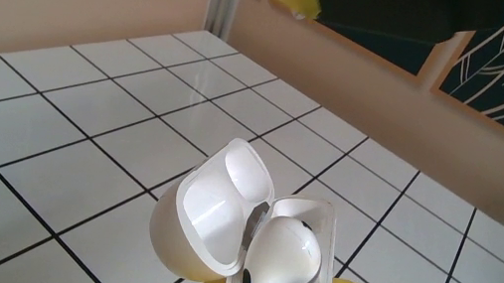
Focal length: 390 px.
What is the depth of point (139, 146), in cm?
45.8
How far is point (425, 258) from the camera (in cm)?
47.3
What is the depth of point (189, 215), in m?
0.08
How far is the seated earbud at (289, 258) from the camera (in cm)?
8.0
